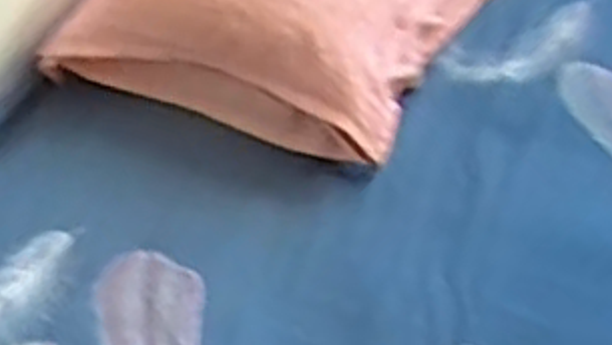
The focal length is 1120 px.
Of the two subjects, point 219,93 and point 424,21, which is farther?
point 424,21

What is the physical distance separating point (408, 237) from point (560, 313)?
161mm

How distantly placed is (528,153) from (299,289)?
30.0 cm

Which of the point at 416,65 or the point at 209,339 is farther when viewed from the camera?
the point at 416,65

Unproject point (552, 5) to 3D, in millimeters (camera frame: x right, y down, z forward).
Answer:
(295, -201, 1366)

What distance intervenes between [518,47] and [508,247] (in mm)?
301

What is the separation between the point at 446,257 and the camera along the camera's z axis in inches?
44.14

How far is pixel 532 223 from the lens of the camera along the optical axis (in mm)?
1141

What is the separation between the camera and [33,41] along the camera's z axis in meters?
1.179

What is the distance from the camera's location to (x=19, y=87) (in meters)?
1.180

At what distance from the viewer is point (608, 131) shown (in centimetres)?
123.1

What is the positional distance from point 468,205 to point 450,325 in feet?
0.516

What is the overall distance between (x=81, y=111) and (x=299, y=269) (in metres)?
0.294

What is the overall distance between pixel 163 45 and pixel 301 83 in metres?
0.149

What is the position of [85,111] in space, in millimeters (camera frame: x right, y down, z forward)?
(-235, -65, 1183)

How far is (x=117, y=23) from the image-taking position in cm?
114.4

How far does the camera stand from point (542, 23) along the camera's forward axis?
1.350 meters

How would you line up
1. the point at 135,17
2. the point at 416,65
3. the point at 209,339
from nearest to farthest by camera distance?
the point at 209,339, the point at 135,17, the point at 416,65

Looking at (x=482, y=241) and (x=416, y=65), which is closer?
(x=482, y=241)

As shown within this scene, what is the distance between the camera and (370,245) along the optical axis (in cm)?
112.7

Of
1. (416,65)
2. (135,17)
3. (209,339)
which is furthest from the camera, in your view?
(416,65)

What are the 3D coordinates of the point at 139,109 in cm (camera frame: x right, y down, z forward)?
(-17.7, -6.7, 118.5)

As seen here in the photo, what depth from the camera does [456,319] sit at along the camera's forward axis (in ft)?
3.474
